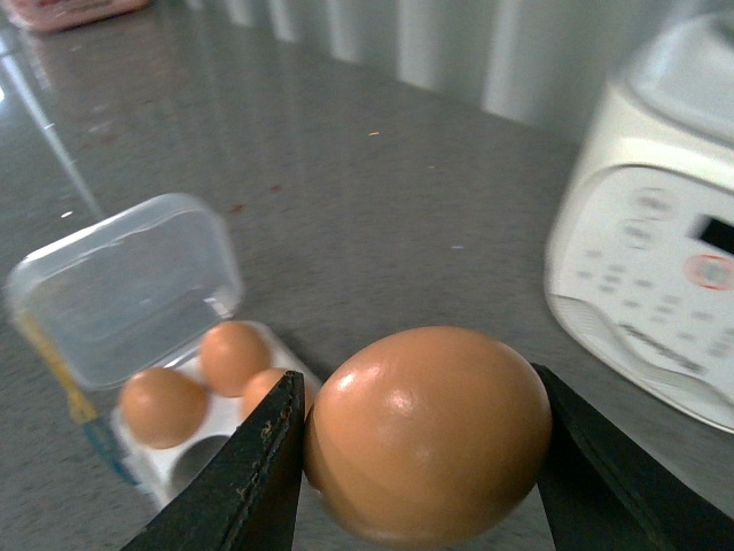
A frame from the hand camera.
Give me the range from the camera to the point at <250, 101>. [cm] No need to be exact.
The depth is 65 centimetres.
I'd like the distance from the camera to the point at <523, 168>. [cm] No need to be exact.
Roughly 49 centimetres from the viewpoint.
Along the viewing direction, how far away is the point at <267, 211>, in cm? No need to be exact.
Looks like 46 centimetres.
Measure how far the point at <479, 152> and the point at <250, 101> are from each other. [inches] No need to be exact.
Roughly 14 inches.
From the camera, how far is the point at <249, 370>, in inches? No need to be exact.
10 inches, roughly.
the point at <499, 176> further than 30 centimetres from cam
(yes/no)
yes
